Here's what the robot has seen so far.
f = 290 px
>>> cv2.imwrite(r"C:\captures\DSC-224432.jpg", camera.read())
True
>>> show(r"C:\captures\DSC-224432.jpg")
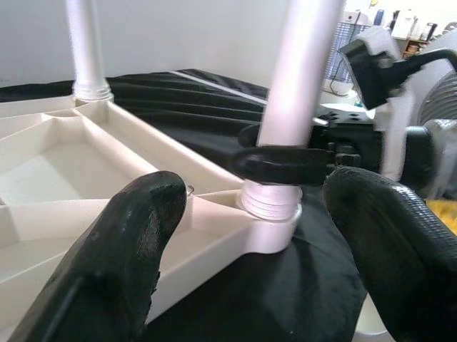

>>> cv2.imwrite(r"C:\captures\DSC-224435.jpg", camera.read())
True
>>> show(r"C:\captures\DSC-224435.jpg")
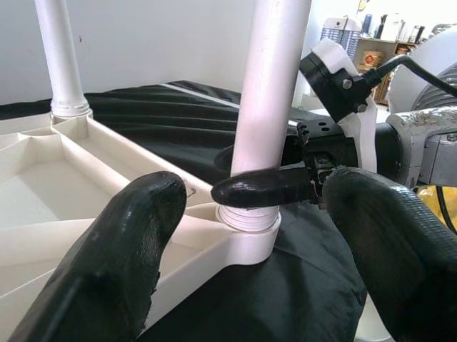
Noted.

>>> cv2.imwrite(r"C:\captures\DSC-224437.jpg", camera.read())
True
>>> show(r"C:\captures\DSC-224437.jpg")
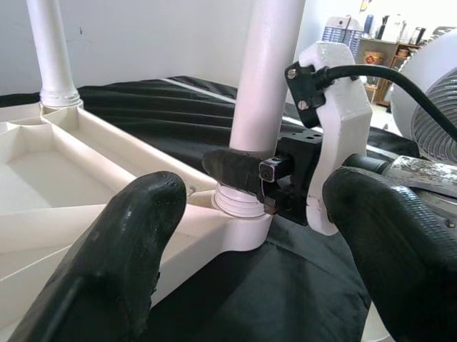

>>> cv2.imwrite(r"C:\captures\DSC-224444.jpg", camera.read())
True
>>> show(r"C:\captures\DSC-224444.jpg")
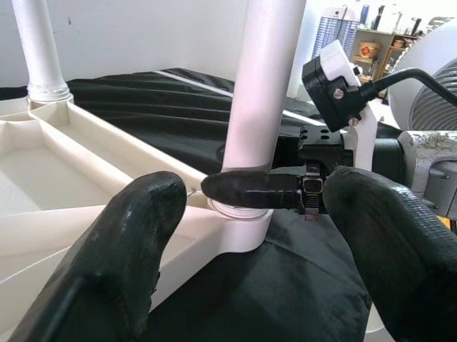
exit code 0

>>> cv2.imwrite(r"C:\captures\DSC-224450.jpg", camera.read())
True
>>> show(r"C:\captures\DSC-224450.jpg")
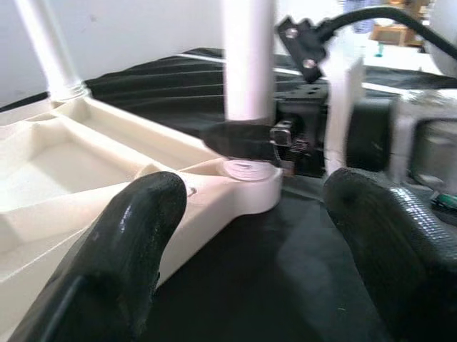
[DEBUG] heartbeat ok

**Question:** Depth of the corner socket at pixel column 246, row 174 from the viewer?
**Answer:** about 212 mm

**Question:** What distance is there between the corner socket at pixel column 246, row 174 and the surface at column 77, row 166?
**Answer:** about 182 mm

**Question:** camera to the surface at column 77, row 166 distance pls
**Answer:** about 287 mm

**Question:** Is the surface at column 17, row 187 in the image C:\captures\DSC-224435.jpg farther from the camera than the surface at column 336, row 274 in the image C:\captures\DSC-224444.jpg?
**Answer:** yes

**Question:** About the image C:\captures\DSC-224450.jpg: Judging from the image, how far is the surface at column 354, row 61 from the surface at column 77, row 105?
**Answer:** about 351 mm

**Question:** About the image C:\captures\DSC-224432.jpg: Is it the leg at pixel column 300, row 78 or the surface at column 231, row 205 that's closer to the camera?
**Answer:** the leg at pixel column 300, row 78

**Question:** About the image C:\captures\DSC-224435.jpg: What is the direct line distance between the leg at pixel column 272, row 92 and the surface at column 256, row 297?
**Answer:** about 154 mm

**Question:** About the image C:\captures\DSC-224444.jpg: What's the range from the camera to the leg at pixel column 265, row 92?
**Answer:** about 179 mm

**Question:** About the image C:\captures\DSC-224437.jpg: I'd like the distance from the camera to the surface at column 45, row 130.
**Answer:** about 315 mm

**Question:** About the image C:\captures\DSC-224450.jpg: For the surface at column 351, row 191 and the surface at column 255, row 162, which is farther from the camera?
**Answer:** the surface at column 255, row 162

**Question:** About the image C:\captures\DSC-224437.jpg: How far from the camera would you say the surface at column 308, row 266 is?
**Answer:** about 253 mm

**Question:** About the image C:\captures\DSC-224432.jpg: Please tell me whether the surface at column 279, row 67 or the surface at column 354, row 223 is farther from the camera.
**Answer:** the surface at column 279, row 67

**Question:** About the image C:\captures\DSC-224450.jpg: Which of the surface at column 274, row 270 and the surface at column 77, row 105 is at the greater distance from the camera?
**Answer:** the surface at column 77, row 105

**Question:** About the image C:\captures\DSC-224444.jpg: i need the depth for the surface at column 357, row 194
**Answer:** about 81 mm

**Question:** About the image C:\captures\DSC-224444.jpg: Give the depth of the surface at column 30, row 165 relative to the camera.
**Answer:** about 274 mm

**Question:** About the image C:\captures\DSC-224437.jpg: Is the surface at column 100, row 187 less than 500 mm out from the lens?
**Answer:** yes

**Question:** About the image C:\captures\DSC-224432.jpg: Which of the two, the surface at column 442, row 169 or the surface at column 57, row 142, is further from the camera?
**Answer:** the surface at column 57, row 142

